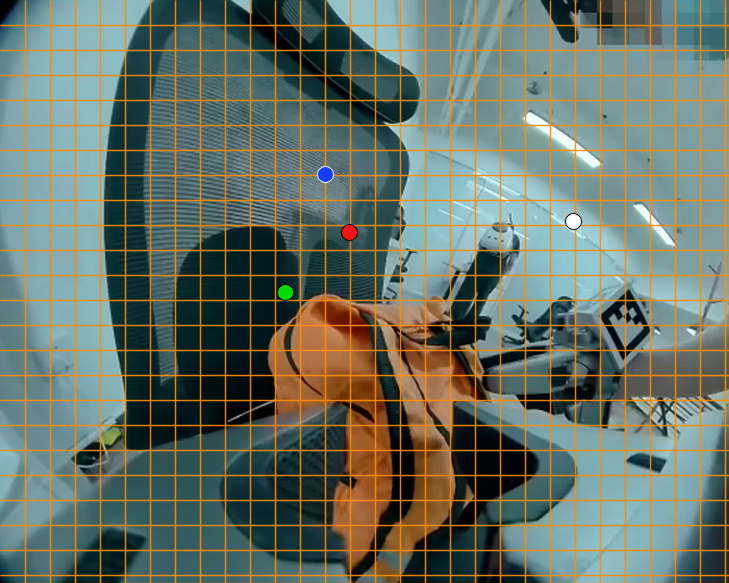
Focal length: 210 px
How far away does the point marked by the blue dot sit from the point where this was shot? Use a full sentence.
The depth of the point marked by the blue dot is 12.7 inches.

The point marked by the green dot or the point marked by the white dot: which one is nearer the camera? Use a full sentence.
The nearer to the camera, of the point marked by the green dot and the point marked by the white dot, is the point marked by the green dot.

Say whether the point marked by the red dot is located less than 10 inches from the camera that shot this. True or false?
False

